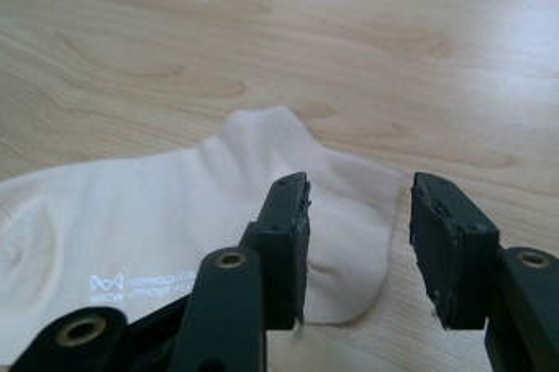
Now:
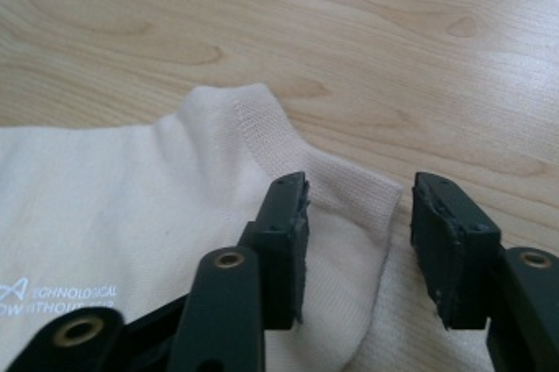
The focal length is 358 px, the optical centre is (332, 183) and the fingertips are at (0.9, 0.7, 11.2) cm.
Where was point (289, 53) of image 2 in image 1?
[300, 82]
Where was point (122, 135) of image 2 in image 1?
[173, 158]
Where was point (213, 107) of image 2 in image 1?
[249, 124]
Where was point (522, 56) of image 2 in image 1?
[490, 70]
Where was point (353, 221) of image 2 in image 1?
[365, 204]
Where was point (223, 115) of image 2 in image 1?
[257, 130]
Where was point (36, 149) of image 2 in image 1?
[109, 177]
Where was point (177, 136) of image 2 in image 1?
[220, 151]
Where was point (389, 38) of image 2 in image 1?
[380, 63]
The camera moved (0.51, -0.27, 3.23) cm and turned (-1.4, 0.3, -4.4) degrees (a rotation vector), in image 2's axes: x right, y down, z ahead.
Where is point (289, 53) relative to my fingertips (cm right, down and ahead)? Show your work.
Same point in image 1: (300, 82)
Lens distortion: small
With the camera's turn undone = (300, 82) rotated by (1.4, -0.3, 4.4) degrees = (306, 70)
Shift in x = 306 − 289 = 17 px
Pixels from centre = 306 − 332 = -26 px
Depth = (focal length × move right − pixels from centre × move ahead) / shift = (358 × 0.51 − (-26) × 3.23) / 17 = (182.58 − (-83.98)) / 17 = 266.56 / 17 = 15.7 cm
Right of the camera = (x − centre x) × depth / focal length = (289 − 332) × 15.7 / 358 = -1.9 cm
Down from the camera = (y − centre y) × depth / focal length = (53 − 183) × 15.7 / 358 = -5.7 cm
Offset = (right, down, depth) − fingertips = (-1.9, -5.7, 15.7) − (0.9, 0.7, 11.2) = (-2.8, -6.4, 4.5) cm
Between the fingers? no
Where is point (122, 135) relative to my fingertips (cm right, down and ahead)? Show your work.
Same point in image 1: (173, 158)
Lens distortion: small
With the camera's turn undone = (173, 158) rotated by (1.4, -0.3, 4.4) degrees = (173, 137)
Shift in x = 173 − 122 = 51 px
Pixels from centre = 173 − 332 = -159 px
Depth = (focal length × move right − pixels from centre × move ahead) / shift = (358 × 0.51 − (-159) × 3.23) / 51 = (182.58 − (-513.57)) / 51 = 696.15 / 51 = 13.7 cm
Right of the camera = (x − centre x) × depth / focal length = (122 − 332) × 13.7 / 358 = -8.0 cm
Down from the camera = (y − centre y) × depth / focal length = (135 − 183) × 13.7 / 358 = -1.8 cm
Offset = (right, down, depth) − fingertips = (-8.0, -1.8, 13.7) − (0.9, 0.7, 11.2) = (-8.9, -2.5, 2.5) cm
Between the fingers? no
